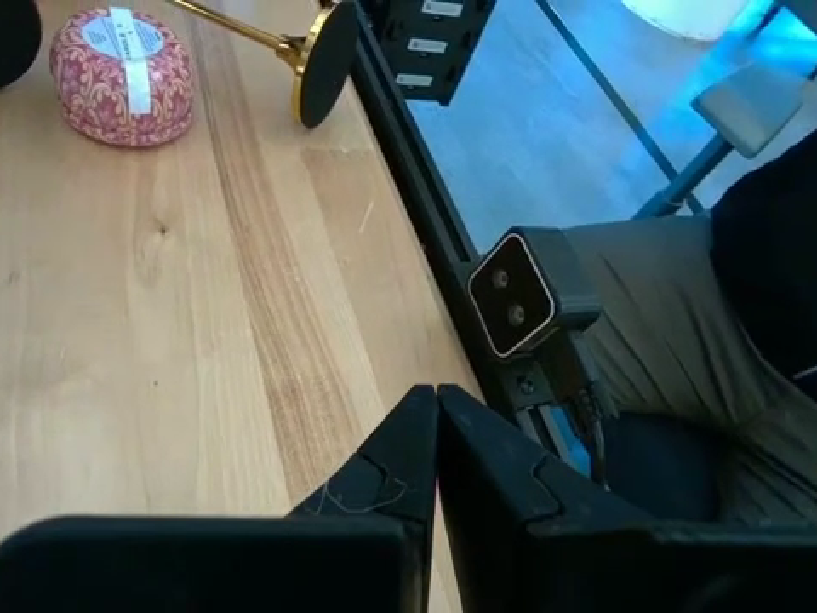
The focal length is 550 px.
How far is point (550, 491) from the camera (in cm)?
6.4
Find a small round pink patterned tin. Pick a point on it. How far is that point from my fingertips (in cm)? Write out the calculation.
Where the fingertips would meet: pixel (432, 408), depth ≈ 11.0 cm
Small round pink patterned tin: pixel (121, 60), depth ≈ 24.2 cm
Ahead = object depth - fingertip depth = 24.2 - 11.0 = 13.2 cm
Right of the fingertips ≈ -12.5 cm
Down from the fingertips ≈ -13.0 cm
Straight-line distance = sqrt(ahead^2 + right^2 + down^2) = sqrt(13.2^2 + (-12.5)^2 + (-13.0)^2) = 22.3 cm
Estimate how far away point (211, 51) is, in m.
0.328
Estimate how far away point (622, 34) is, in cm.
258.7
